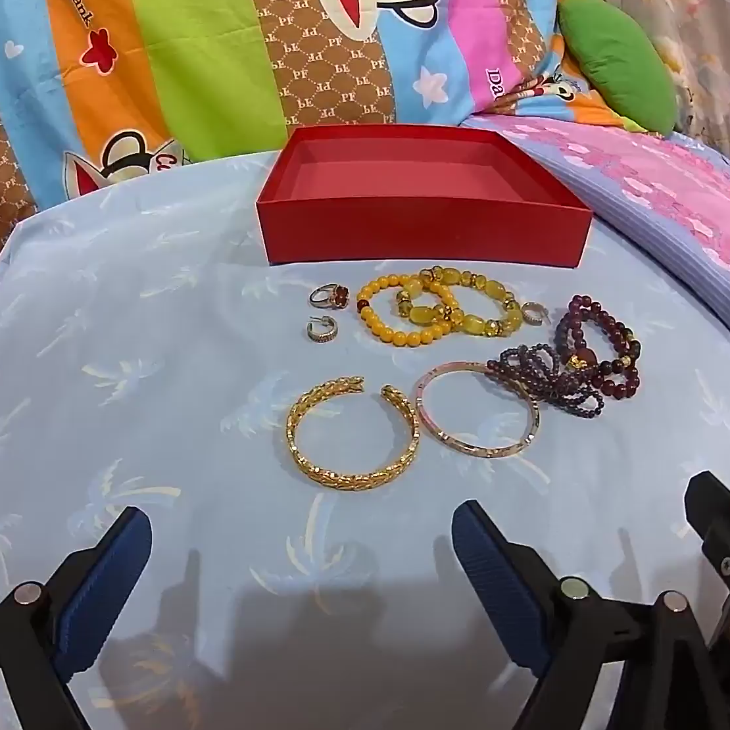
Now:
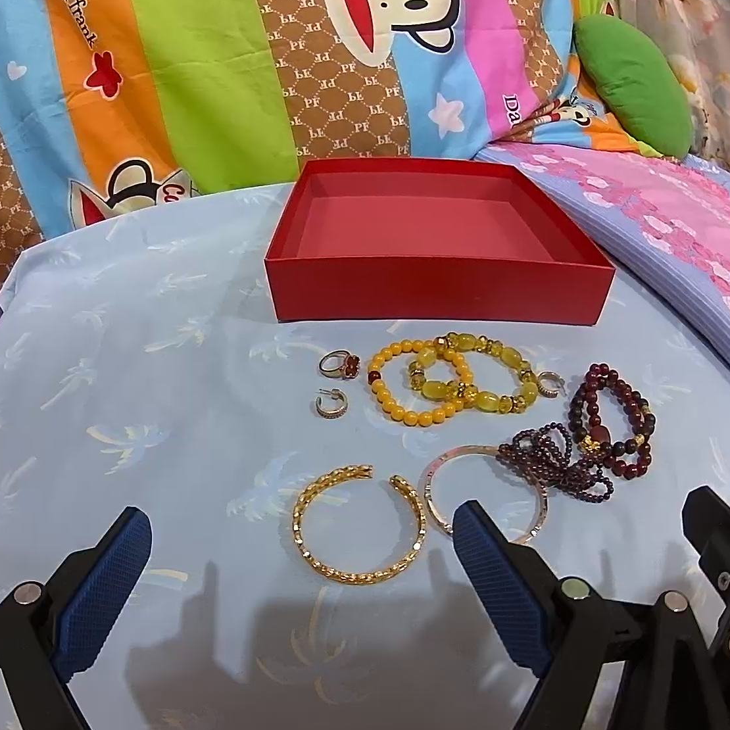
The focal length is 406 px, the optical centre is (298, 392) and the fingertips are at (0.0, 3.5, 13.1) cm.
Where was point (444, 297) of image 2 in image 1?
[429, 239]
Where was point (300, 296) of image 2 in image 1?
[290, 239]
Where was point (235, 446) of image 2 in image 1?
[227, 371]
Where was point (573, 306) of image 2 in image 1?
[553, 248]
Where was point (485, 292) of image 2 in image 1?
[469, 233]
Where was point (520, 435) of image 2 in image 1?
[507, 352]
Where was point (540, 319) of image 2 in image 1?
[522, 259]
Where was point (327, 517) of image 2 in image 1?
[320, 429]
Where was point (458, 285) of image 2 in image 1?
[442, 227]
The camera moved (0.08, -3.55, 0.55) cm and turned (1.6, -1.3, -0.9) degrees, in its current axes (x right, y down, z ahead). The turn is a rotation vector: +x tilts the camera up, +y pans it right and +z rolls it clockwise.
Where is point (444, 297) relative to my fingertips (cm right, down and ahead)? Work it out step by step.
In image 1: (429, 239)
Lens distortion: too large to triangulate
Depth: about 24.8 cm
Right of the camera: about 9.5 cm
Down from the camera: about -6.2 cm
Offset = (right, down, depth) - fingertips = (9.5, -6.2, 24.8) - (0.0, 3.5, 13.1) = (9.5, -9.7, 11.7) cm
Is that point where the fingertips would close? no
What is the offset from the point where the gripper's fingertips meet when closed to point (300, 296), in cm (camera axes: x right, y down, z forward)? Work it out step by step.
In image 1: (290, 239)
Lens distortion: too large to triangulate
Depth: about 26.4 cm
Right of the camera: about 0.1 cm
Down from the camera: about -6.4 cm
Offset = (right, down, depth) - fingertips = (0.1, -6.4, 26.4) - (0.0, 3.5, 13.1) = (0.1, -9.9, 13.3) cm
Is that point where the fingertips would close? no
